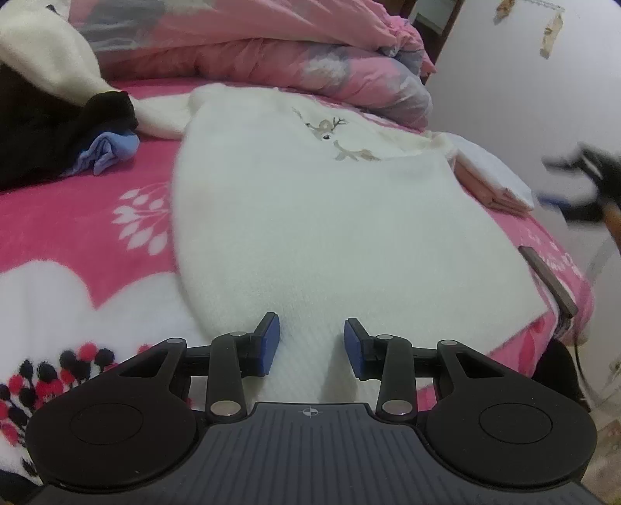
Input: is pixel [513, 328] more distant from the lens than pixel [385, 36]
(Y/N)
Output: N
Input: From where this photo was taken, how far away is pixel [380, 121]?
Output: around 75.8 cm
Input: Pixel [240, 47] — depth?
Output: around 51.3 cm
Input: What's the distance from my viewpoint to pixel [104, 71]?
Output: around 35.6 cm
Input: distance from camera to pixel [482, 390]?
Output: around 6.4 cm
Input: Pixel [247, 222] is how far from the camera?
Output: around 20.3 cm
Input: Please determine how far apart pixel [380, 121] and pixel [385, 36] are.
Output: around 28.3 cm
